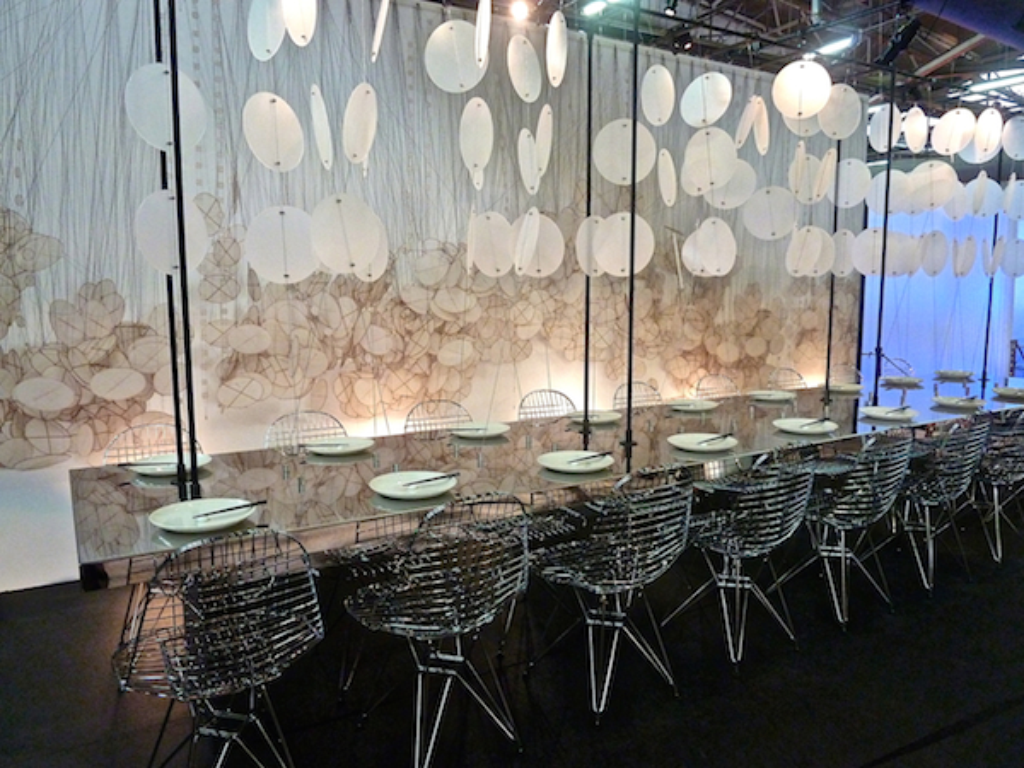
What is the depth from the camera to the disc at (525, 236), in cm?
270.0
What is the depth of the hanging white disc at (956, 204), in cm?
447.0
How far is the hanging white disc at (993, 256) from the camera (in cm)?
453.0
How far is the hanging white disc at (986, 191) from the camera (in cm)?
452.0
